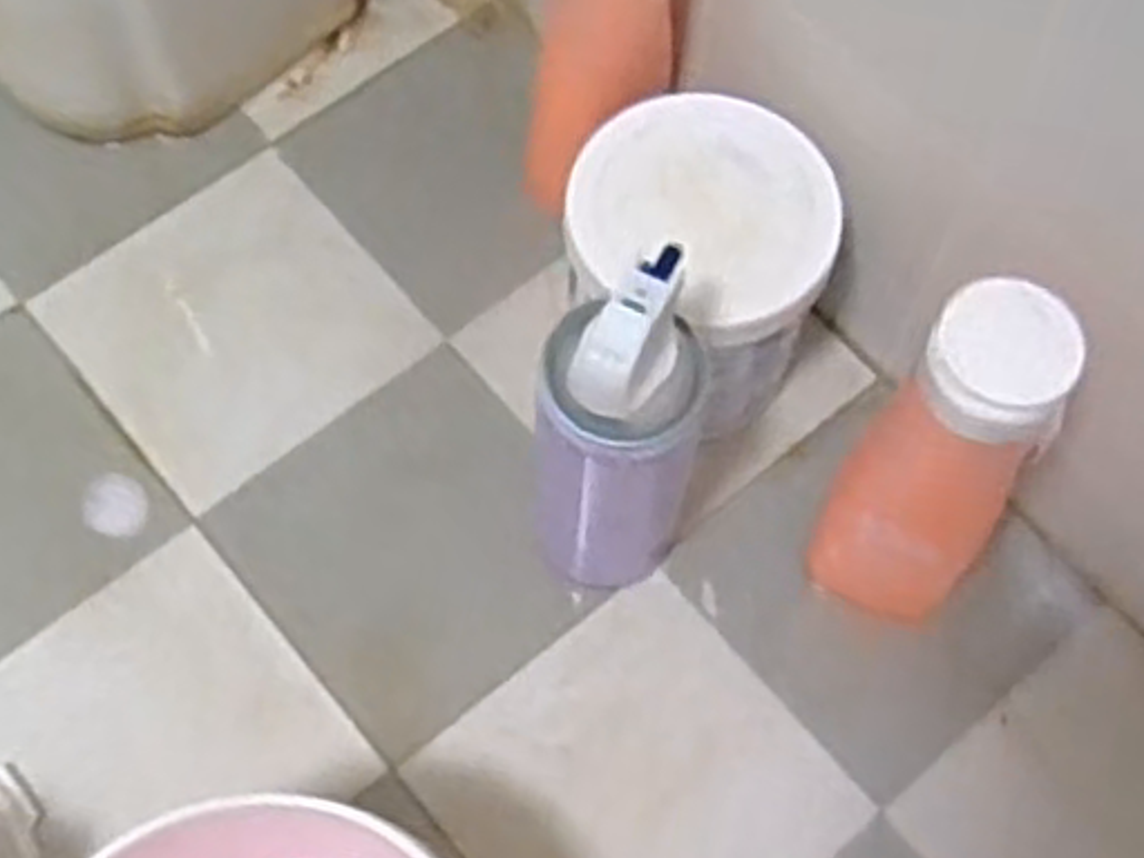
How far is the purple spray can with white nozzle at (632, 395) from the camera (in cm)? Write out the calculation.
Edge pixels: (630, 268), (630, 585)
Physical size ≈ 12.8 cm
Size in the image = 585 − 268 = 317 px
Focal length ≈ 1480 px
Depth = focal length × physical size / size in the image = 1480 × 12.8 / 317 = 59.8 cm
